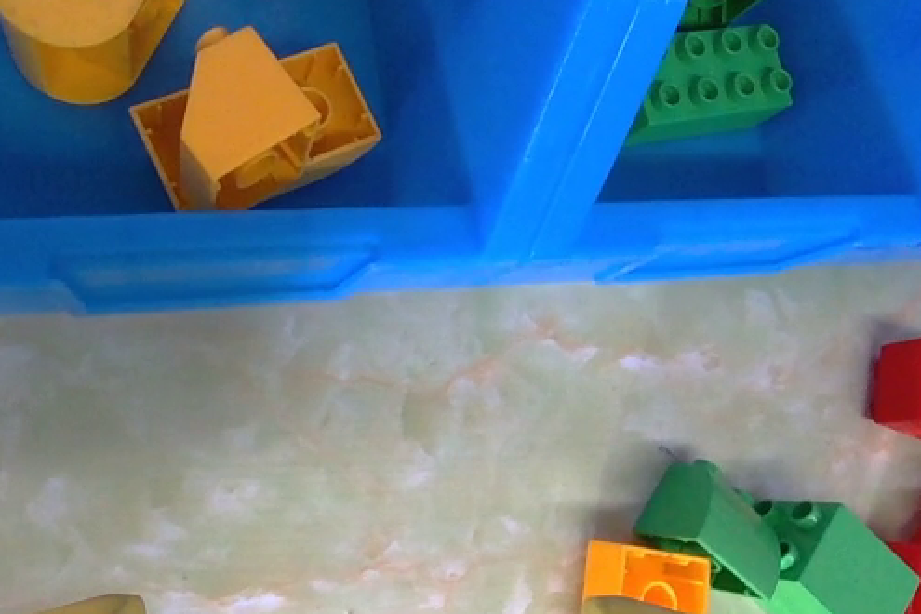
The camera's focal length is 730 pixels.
Question: If the gripper was sweeping leftward in the camera view to line up with the orange lego near x=670, y=581 and stopped now, which describes its error, overshot or stopped short?
Answer: overshot

Question: Suppose a robot must pull the orange lego near x=670, y=581, not push it, so it ends up further off-centre in the image. Which side of the orange lego near x=670, y=581 should the gripper hold, left or right?
Answer: right

